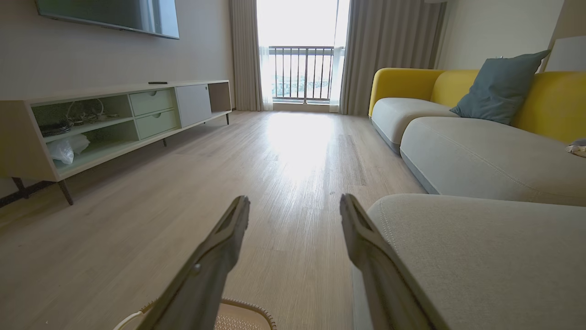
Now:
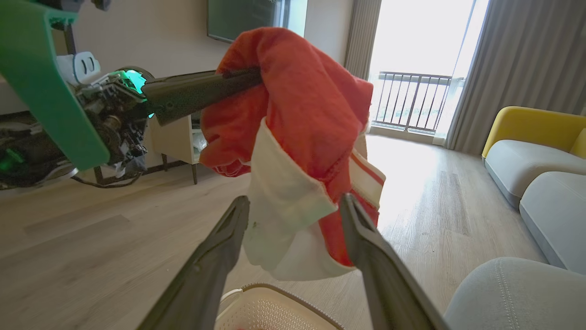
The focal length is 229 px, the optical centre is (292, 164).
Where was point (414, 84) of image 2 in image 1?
[302, 57]
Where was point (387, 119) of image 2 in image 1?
[286, 94]
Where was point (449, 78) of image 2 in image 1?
[332, 48]
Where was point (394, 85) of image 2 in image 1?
[285, 60]
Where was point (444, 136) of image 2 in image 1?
[337, 103]
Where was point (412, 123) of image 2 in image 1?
[308, 94]
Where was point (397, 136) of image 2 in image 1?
[298, 109]
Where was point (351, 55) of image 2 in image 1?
[240, 31]
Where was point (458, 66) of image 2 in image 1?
[337, 36]
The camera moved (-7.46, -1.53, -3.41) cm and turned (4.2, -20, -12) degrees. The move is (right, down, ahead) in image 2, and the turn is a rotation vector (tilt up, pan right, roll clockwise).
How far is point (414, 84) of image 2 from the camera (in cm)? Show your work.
Match in image 1: (302, 57)
Lens distortion: small
With the camera's turn undone = (302, 57) rotated by (-4.2, 20, 12) degrees = (407, 81)
Shift in x = 407 - 414 = -7 px, too small to triangulate
Estimated depth ≈ 324.2 cm
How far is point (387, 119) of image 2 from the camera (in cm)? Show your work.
Match in image 1: (286, 94)
Lens distortion: small
With the camera's turn undone = (286, 94) rotated by (-4.2, 20, 12) degrees = (381, 117)
Shift in x = 381 - 387 = -6 px, too small to triangulate
Estimated depth ≈ 352.6 cm
